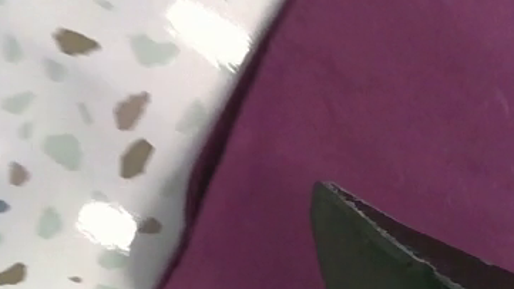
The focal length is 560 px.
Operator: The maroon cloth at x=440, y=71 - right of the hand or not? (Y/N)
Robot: Y.
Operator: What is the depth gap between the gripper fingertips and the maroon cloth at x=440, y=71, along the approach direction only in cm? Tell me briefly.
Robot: About 11.5 centimetres.
